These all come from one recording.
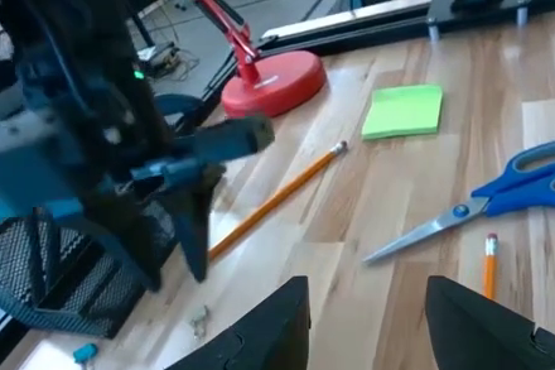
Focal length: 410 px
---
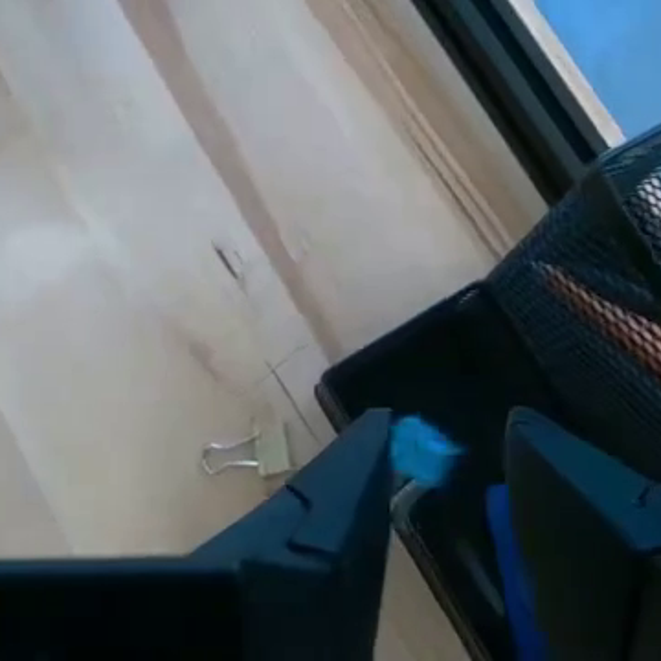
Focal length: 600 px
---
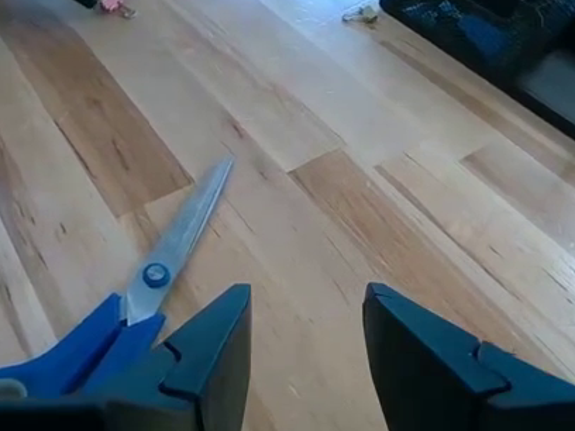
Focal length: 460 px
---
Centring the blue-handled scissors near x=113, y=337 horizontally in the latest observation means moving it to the right.
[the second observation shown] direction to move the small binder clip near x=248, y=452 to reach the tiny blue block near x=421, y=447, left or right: right
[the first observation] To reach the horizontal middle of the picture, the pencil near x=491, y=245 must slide left.
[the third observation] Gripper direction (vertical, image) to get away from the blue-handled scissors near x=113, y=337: up.
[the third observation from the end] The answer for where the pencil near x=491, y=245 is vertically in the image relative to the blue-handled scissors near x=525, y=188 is down.
